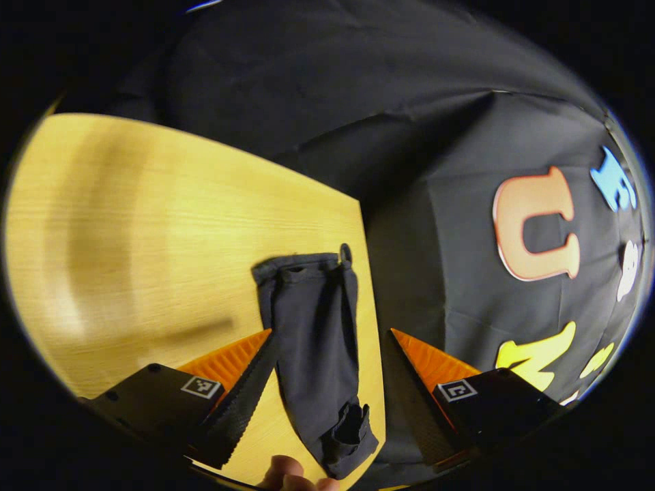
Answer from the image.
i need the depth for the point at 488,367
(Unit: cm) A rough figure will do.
38
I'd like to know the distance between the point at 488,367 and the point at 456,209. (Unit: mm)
493
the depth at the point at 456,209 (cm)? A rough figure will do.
44
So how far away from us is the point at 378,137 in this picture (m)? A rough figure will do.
0.54
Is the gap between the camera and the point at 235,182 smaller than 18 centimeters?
No.
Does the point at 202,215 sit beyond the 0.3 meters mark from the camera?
No.
